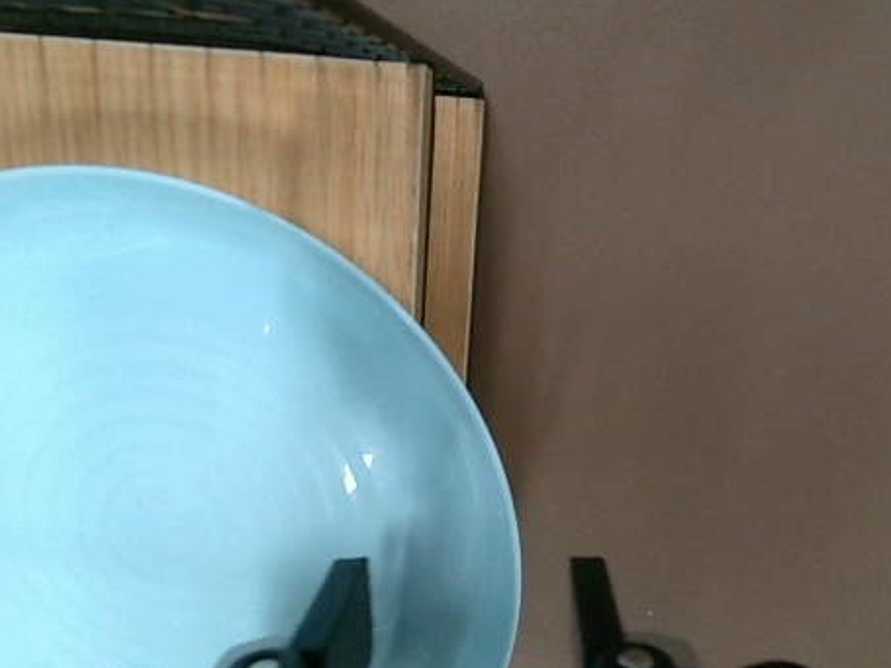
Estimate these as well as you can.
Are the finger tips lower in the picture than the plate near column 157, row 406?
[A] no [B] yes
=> [B] yes
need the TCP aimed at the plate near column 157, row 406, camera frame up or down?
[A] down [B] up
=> [B] up
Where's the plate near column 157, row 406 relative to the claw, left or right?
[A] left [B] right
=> [A] left
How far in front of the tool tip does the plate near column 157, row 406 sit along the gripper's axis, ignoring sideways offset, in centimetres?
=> 2.2 cm
